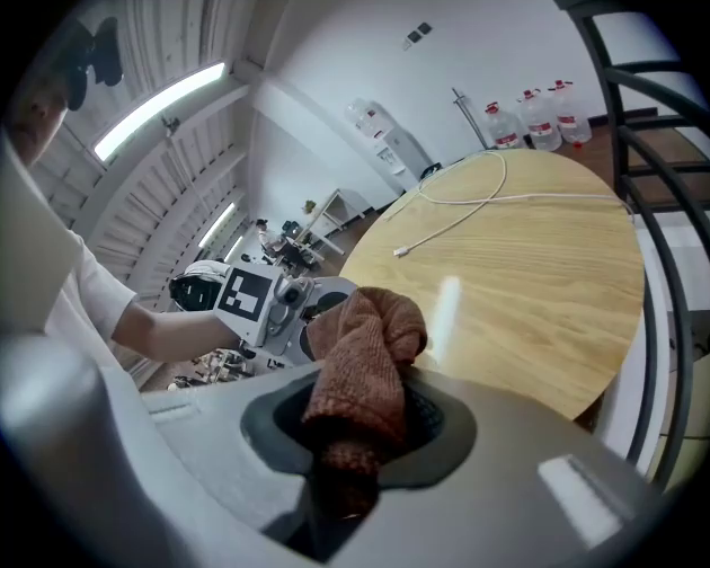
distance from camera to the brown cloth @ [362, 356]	8.2 cm
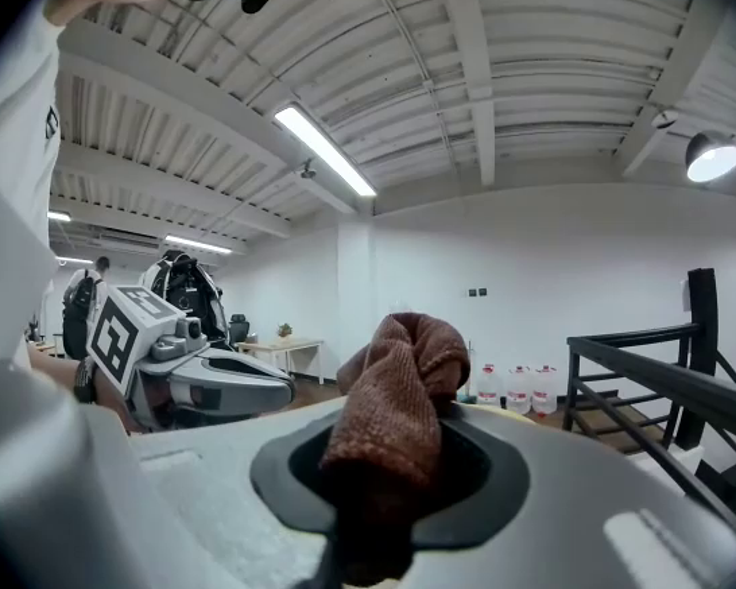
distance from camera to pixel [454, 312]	208.8 cm
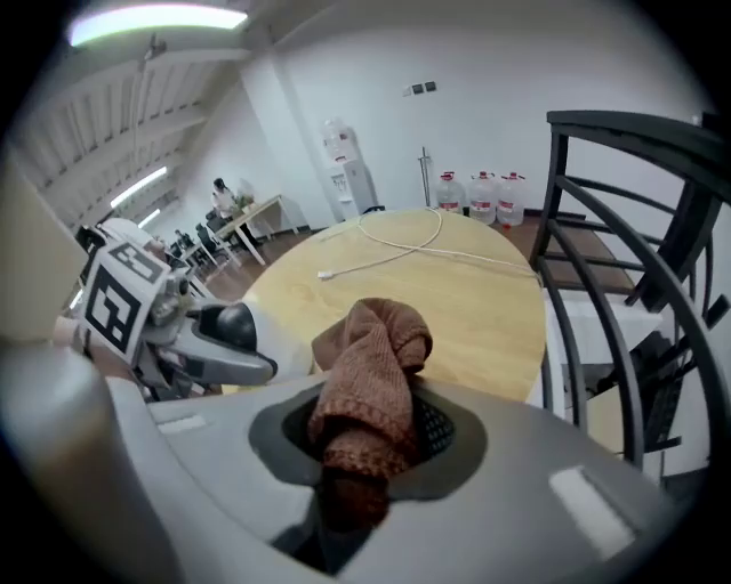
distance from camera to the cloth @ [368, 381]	7.4 cm
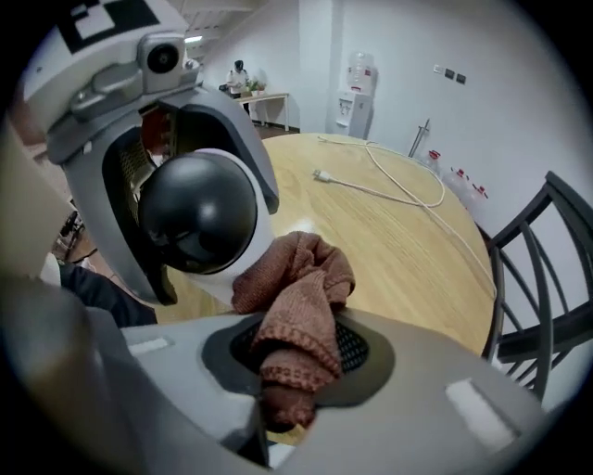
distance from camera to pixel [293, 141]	32.9 cm
